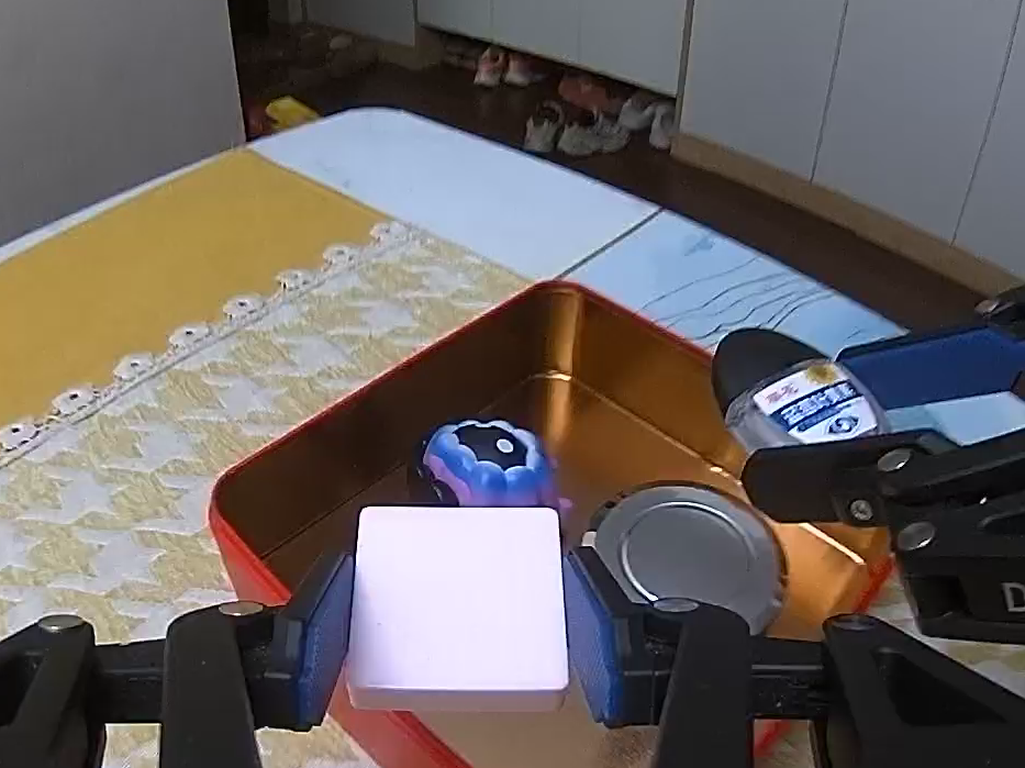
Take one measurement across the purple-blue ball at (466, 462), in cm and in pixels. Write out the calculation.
Actual size ≈ 4.5 cm
Opposite edges: (421, 462), (549, 464)
Apparent size = √((549 − 421)² + (464 − 462)²) = 128 px
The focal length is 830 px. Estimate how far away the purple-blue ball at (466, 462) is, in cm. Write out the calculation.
Depth = focal length × actual size / apparent size = 830 × 4.5 / 128 = 29.2 cm
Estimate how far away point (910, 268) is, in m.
1.805
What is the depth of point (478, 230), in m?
0.502
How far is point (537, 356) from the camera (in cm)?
36.9
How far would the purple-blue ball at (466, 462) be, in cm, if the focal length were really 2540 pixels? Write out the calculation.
Depth = focal length × actual size / apparent size = 2540 × 4.5 / 128 = 89.3 cm
